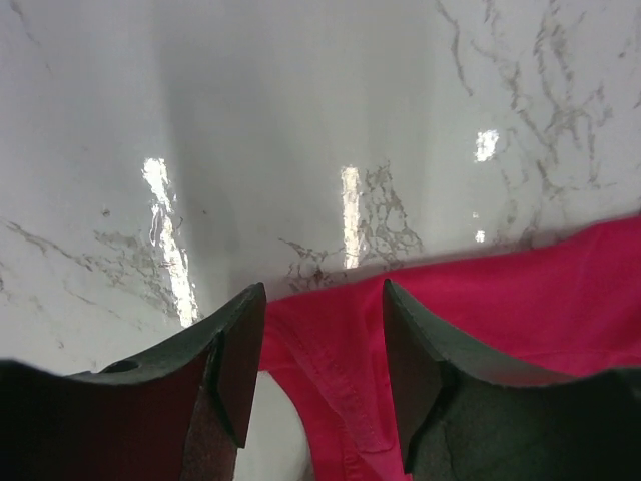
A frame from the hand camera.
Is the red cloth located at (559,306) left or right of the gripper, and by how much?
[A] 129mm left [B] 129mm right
[B] 129mm right

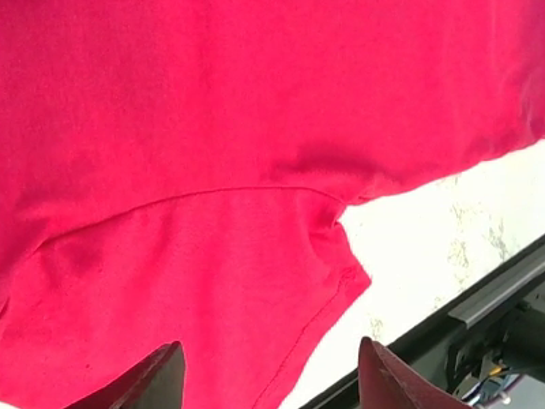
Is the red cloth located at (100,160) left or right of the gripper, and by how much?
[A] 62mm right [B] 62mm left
[B] 62mm left

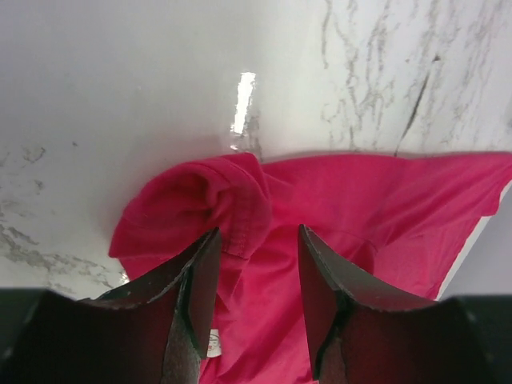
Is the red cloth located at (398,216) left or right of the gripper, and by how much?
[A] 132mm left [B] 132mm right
[B] 132mm right

